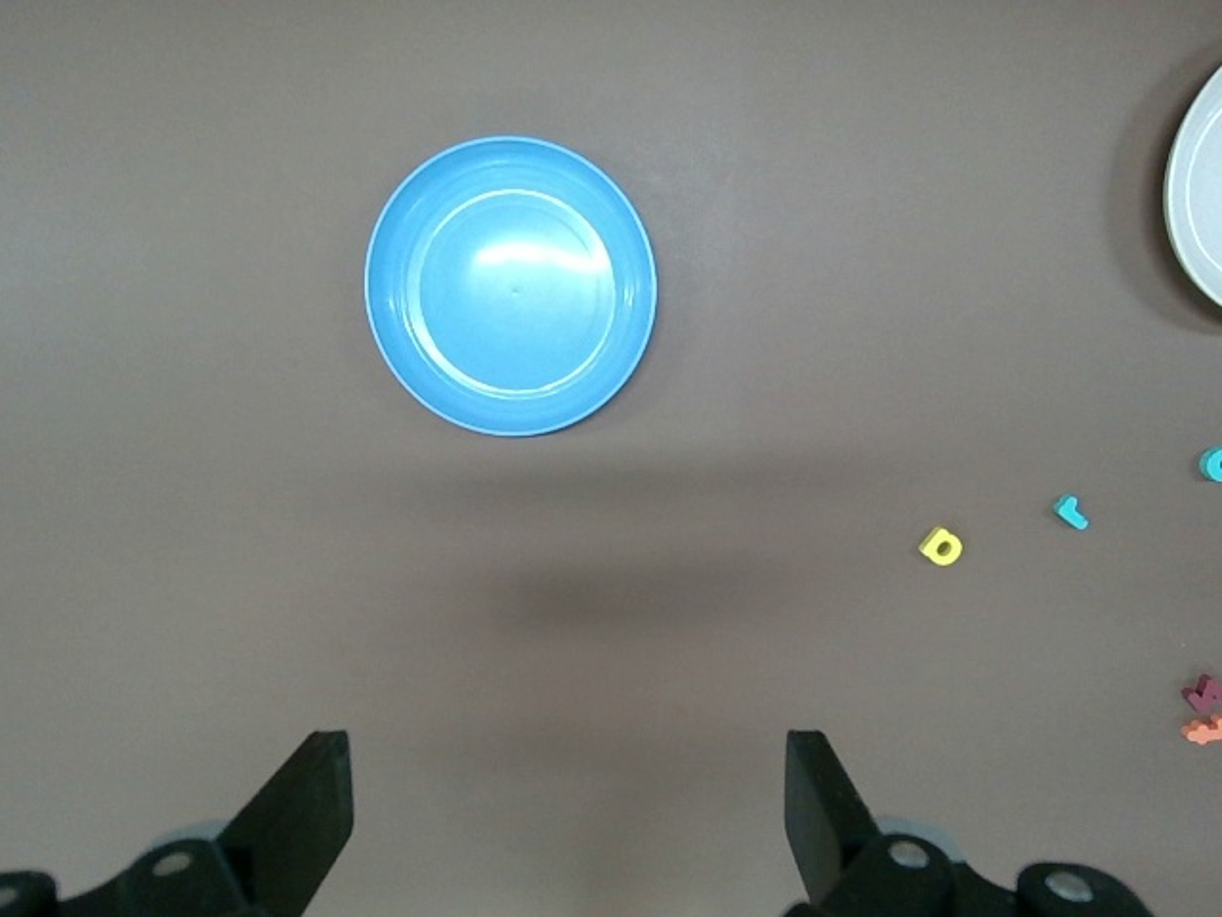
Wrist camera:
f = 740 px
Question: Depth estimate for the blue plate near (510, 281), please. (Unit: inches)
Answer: Approximately 20 inches.

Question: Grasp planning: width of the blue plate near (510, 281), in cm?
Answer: Approximately 20 centimetres.

